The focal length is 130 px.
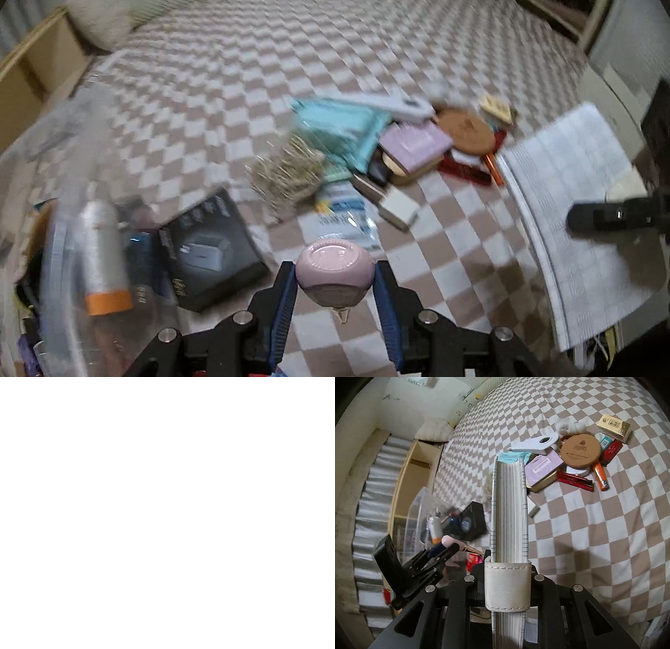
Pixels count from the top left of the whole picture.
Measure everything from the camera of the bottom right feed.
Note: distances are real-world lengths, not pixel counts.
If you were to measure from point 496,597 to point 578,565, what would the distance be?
0.644 feet

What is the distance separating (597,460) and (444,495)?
28.95 inches

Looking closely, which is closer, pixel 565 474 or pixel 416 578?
pixel 416 578

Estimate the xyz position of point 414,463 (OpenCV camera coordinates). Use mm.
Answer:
(-899, -576, 965)

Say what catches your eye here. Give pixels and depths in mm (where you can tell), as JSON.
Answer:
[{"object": "container", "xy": [418, 510]}, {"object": "round cork lid", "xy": [579, 451], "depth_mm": 200}, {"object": "white grid-covered notebook", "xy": [508, 510], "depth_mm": 83}, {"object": "wooden shelf", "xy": [406, 486], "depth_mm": 886}]

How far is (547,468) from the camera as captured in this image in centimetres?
24.9

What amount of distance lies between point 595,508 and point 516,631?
22.6 cm

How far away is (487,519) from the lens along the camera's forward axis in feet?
1.339

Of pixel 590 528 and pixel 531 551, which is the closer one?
pixel 590 528

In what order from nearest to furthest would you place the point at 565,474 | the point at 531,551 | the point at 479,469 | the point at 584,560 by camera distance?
the point at 584,560
the point at 565,474
the point at 531,551
the point at 479,469

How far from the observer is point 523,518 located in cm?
8.0

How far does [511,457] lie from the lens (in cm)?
31.6

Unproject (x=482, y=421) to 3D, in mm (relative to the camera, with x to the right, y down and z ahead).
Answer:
(-128, -591, 589)

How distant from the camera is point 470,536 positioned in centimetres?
41.6

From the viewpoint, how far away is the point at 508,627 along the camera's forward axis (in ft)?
0.211

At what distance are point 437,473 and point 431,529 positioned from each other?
0.709 metres

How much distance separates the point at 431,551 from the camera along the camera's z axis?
226 mm

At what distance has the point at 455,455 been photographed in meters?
0.700
